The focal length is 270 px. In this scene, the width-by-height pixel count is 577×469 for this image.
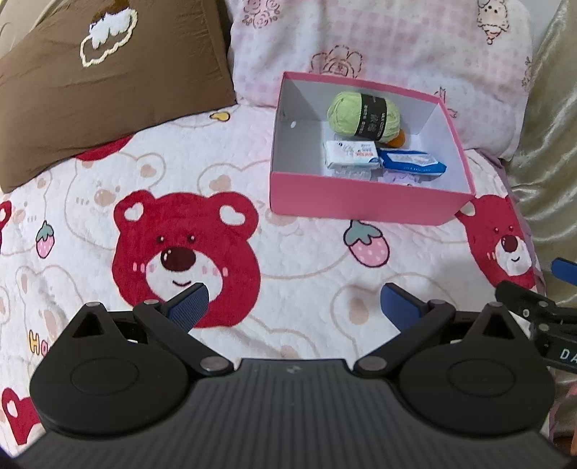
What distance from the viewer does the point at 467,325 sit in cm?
7.9

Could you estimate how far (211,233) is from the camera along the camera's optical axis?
0.374 metres

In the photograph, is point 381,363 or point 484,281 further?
point 484,281

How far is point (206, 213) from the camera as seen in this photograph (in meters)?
0.387

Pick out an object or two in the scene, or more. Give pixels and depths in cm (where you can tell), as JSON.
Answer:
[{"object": "pink checked pillow", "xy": [379, 47], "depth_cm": 37.4}, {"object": "small orange ball", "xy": [398, 139]}, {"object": "green yarn ball", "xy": [364, 117], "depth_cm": 37.3}, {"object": "blue wipes pack", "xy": [413, 164], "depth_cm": 39.0}, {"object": "brown pillow", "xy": [108, 90], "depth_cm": 35.6}, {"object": "pink open box", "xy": [360, 201], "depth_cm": 34.2}]

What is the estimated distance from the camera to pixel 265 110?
47.8 centimetres

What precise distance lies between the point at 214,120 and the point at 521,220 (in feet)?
2.126

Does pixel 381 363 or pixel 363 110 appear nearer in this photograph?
pixel 381 363

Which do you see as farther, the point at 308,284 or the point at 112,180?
the point at 112,180

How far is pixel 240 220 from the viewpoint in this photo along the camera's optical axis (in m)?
0.388

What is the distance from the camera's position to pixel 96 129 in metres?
0.396

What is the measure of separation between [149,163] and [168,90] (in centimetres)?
13.6

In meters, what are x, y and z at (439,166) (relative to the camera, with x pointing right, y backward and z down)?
(0.244, -0.389, -0.094)

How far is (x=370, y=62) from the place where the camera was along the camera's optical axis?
39.7cm

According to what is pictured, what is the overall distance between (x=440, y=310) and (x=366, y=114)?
353mm

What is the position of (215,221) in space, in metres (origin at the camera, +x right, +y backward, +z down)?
(-0.111, -0.383, -0.003)

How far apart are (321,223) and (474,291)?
275 millimetres

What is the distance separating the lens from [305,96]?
420 millimetres
